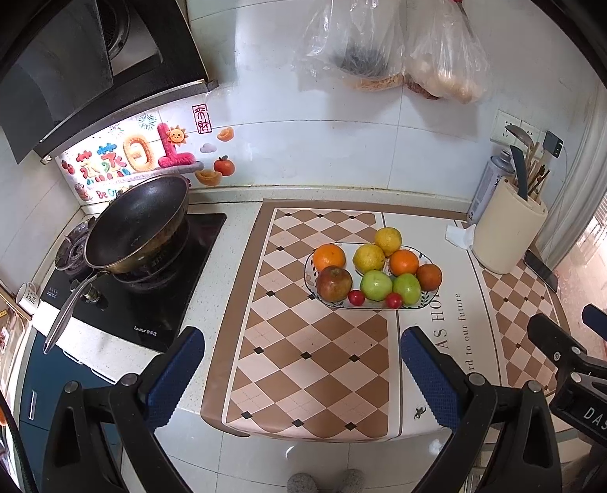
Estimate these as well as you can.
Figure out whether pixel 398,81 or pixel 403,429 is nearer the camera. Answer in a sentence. Pixel 403,429 is nearer.
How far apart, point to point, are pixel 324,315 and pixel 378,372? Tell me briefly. About 0.147m.
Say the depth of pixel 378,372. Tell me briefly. Around 0.356m.
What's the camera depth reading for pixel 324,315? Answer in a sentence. I'd say 0.438m.
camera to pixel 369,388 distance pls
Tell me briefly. 0.338m, roughly.
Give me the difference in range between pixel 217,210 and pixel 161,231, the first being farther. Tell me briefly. 0.275m farther.
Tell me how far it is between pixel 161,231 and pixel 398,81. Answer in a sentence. It's about 0.548m.
